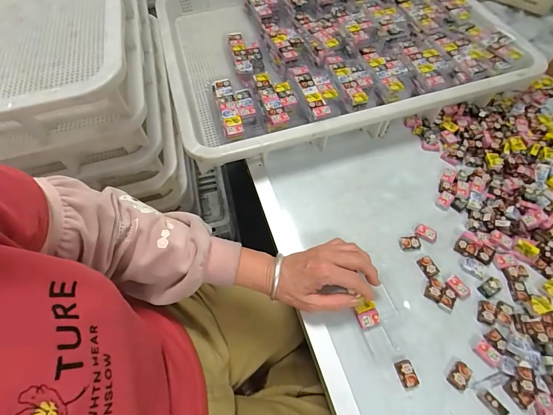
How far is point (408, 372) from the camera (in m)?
0.347
